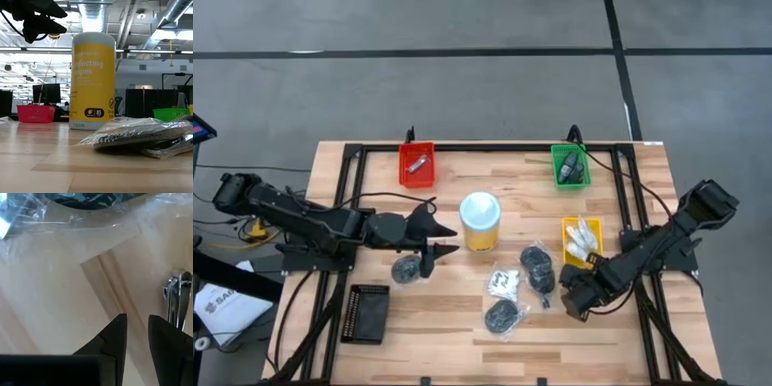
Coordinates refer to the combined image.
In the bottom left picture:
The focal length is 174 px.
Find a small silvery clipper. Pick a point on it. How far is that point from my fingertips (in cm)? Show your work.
Where the fingertips would meet: pixel (138, 319), depth ~ 10.9 cm
Small silvery clipper: pixel (180, 297), depth ~ 11.5 cm
Ahead = object depth - fingertip depth = 11.5 - 10.9 = 0.6 cm
Right of the fingertips ~ 2.8 cm
Down from the fingertips ~ -1.3 cm
Straight-line distance = sqrt(ahead**2 + right**2 + down**2) = sqrt(0.6**2 + 2.8**2 + (-1.3)**2) = 3.1 cm
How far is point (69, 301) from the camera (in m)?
0.114
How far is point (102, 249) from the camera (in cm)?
10.7
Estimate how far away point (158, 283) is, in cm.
11.3
